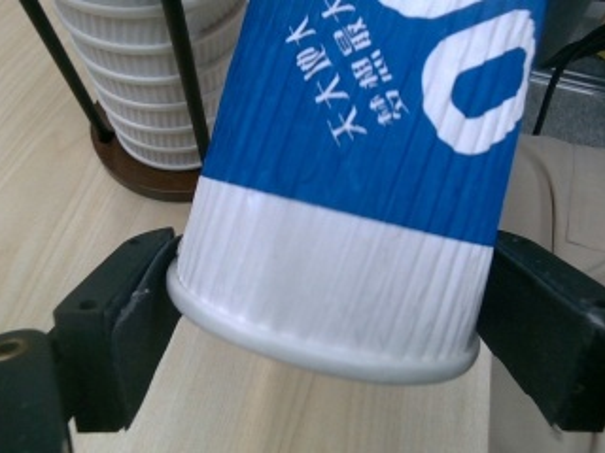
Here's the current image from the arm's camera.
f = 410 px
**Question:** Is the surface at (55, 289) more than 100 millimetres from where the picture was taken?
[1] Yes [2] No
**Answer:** 1

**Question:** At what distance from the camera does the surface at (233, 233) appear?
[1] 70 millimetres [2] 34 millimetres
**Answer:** 1

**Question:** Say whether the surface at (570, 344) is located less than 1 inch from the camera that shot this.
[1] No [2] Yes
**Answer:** 1

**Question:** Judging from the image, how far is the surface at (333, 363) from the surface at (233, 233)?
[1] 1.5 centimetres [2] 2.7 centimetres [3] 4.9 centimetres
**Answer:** 2

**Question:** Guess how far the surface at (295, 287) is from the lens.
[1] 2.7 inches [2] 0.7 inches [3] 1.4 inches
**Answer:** 1

